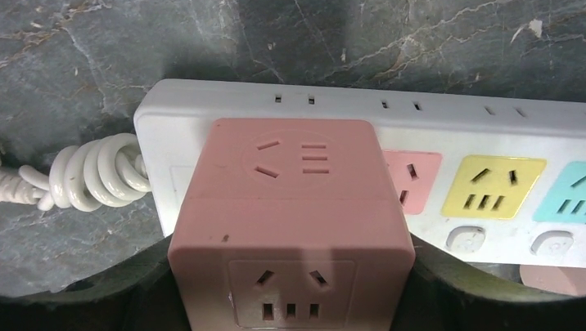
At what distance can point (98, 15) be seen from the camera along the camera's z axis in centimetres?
14.3

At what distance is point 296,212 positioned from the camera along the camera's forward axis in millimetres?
88

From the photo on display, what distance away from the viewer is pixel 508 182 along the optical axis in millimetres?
145

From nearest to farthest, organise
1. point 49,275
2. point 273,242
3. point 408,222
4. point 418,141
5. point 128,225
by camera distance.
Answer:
point 273,242, point 418,141, point 408,222, point 128,225, point 49,275

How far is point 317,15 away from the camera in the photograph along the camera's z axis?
13.9 cm

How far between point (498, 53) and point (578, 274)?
0.132m

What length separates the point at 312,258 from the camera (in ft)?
0.269

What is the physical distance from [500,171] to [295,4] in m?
0.105

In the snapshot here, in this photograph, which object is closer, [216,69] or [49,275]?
[216,69]

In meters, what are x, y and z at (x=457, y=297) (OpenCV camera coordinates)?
(0.030, 0.024, 0.063)

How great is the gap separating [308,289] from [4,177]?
184 millimetres

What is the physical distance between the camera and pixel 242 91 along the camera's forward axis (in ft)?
0.467

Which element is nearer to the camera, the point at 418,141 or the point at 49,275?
the point at 418,141

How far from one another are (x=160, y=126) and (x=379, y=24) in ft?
0.310

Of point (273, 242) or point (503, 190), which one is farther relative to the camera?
point (503, 190)

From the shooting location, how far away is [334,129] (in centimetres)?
11.8

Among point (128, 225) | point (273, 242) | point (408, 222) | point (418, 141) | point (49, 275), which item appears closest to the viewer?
point (273, 242)

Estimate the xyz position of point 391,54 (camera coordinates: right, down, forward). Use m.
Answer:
(0.041, -0.046, 0.146)

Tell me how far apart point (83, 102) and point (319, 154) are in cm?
12.4

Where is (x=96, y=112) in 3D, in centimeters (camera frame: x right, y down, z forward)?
(-9.4, -2.5, 17.0)

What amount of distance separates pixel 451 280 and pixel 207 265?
0.054 metres

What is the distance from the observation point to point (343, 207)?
0.295ft

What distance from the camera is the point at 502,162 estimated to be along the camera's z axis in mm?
139
